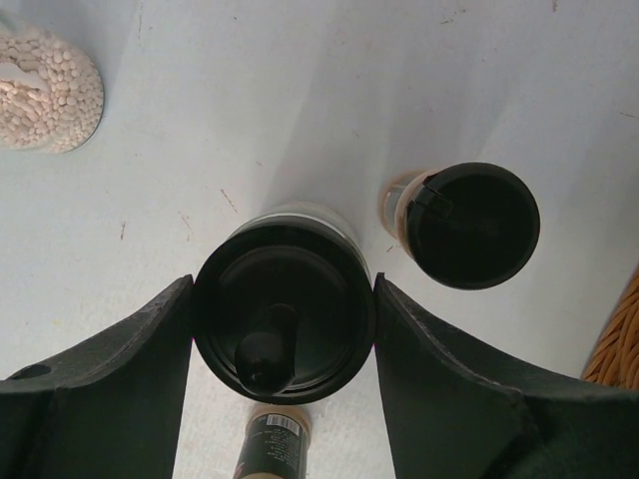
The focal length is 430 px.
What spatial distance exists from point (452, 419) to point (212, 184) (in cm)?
19.3

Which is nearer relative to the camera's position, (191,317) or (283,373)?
(283,373)

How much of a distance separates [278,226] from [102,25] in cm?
18.3

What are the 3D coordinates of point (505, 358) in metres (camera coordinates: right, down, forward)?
(0.036, 0.023, 0.087)

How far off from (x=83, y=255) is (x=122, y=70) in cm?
11.1

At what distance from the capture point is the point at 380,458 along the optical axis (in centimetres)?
26.3

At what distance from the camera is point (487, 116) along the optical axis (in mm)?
233

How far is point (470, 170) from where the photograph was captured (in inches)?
5.34

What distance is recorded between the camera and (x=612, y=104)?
23.1cm

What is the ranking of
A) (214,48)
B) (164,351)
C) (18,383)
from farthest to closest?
1. (214,48)
2. (164,351)
3. (18,383)

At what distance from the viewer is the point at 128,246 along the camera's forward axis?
0.812 ft

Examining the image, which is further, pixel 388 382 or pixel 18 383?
pixel 388 382

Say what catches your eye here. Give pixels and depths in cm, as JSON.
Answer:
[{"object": "black-lidded white jar", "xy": [285, 324], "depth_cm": 11.5}]

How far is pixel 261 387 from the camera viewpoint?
0.351 ft

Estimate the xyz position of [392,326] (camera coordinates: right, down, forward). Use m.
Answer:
(0.020, 0.024, 0.122)

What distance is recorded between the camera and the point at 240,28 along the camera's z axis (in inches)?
9.00

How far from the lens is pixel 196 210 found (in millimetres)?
244

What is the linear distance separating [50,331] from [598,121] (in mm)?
336
